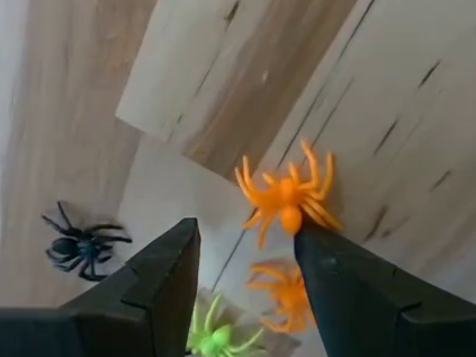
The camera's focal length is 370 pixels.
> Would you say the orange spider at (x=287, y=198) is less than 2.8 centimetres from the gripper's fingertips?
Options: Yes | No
Yes
